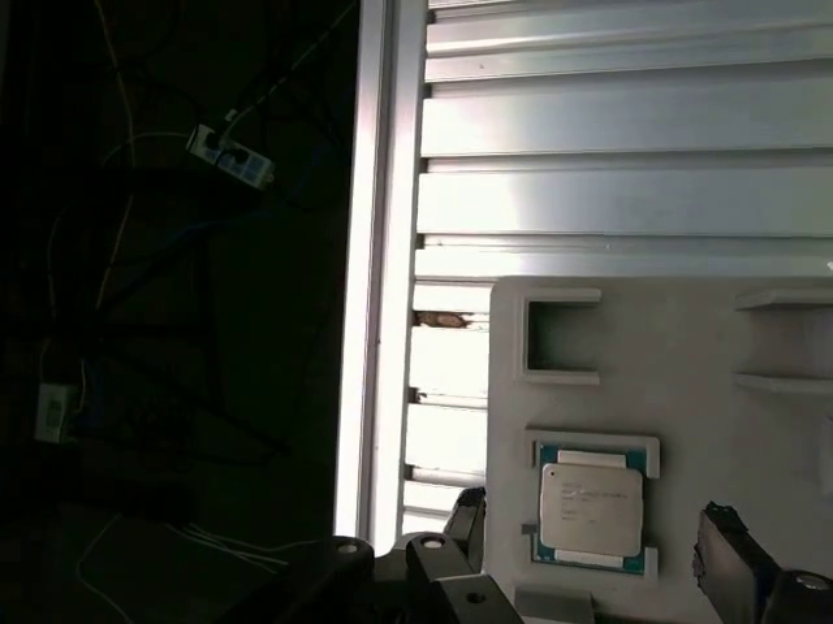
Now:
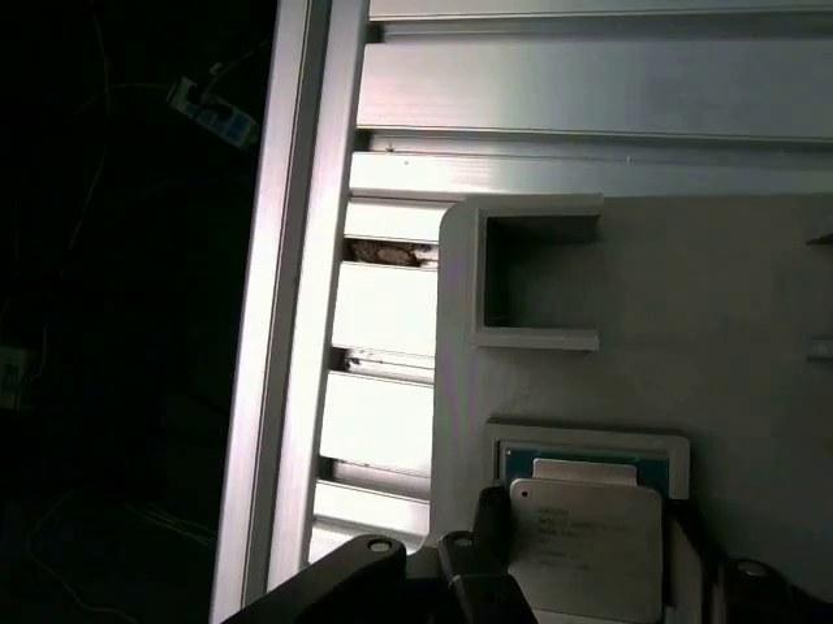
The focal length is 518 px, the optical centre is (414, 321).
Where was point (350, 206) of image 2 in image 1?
[416, 287]
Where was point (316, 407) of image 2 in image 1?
[400, 430]
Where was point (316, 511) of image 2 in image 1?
[405, 503]
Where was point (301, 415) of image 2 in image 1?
[389, 436]
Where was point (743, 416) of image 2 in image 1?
[694, 421]
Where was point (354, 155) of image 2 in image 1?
[416, 252]
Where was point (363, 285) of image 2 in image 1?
[431, 343]
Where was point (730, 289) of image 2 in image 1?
[680, 337]
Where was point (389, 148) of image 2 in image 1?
[440, 245]
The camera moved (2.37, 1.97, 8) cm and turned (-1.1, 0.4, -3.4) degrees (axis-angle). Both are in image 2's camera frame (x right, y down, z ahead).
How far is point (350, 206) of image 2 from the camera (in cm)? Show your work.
In image 1: (416, 287)
Lens distortion: small
Corrected for the turn = (416, 287) rotated by (1.1, -0.4, 3.4) degrees = (415, 277)
Disparity in y = 277 - 206 = 71 px
Pixels from centre = 277 - 321 = -44 px
Depth = (focal length × move down - pixels from centre × move ahead) / disparity = (518 × 1.97 - (-44) × 8) / 71 = (1020.46 - (-352)) / 71 = 1372.46 / 71 = 19.3 cm
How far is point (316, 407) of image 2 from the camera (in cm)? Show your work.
In image 1: (400, 430)
Lens distortion: small
Corrected for the turn = (400, 430) rotated by (1.1, -0.4, 3.4) degrees = (390, 419)
Disparity in x = 390 - 316 = 74 px
Pixels from centre = 390 - 414 = -24 px
Depth = (focal length × move right - pixels from centre × move ahead) / disparity = (518 × 2.37 - (-24) × 8) / 74 = (1227.66 - (-192)) / 74 = 1419.66 / 74 = 19.2 cm
